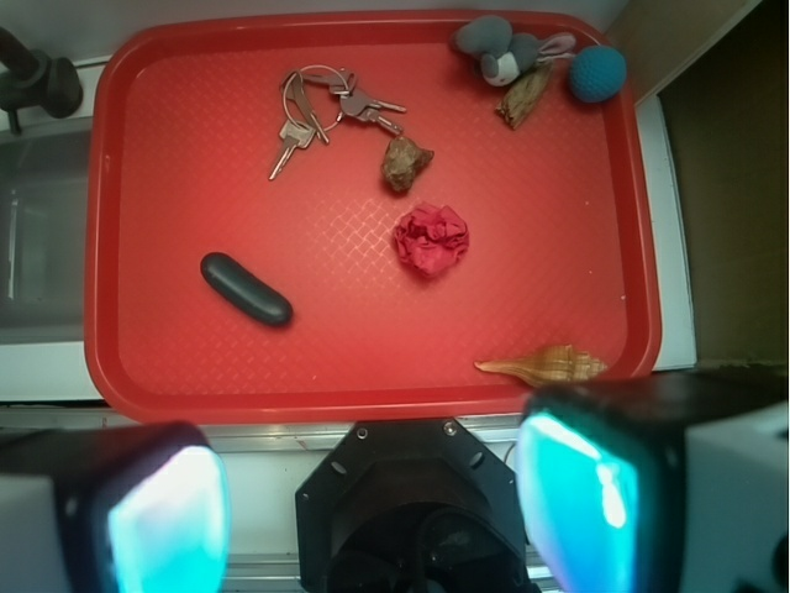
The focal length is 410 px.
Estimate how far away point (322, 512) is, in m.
0.255
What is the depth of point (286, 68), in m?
0.305
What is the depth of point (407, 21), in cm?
29.6
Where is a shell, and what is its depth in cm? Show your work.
Position in the image: (549, 363)
Endpoints: (496, 373), (598, 358)
Size in pixels = sqrt((598 - 496)**2 + (373 - 358)**2) = 103 px
True size ~ 6.8 cm
Depth = focal length * true size / size in pixels = 410 * 6.8 / 103 = 27.1 cm
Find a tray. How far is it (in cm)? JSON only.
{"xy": [372, 400], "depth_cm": 27.4}
